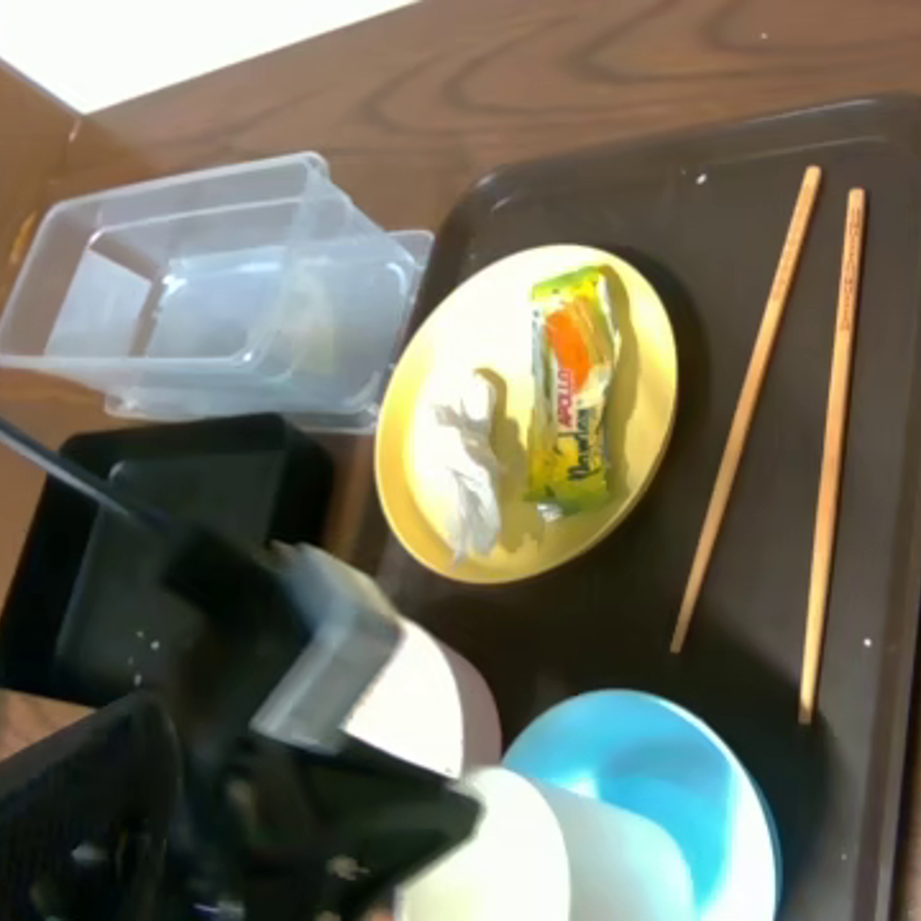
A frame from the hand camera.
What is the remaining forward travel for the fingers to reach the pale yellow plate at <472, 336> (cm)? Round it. 39
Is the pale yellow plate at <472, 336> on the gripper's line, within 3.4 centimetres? No
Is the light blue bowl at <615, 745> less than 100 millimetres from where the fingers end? No
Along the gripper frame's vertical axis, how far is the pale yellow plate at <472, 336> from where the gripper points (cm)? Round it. 6 down
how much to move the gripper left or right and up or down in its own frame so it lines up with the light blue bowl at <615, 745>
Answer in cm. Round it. 2 right and 17 down
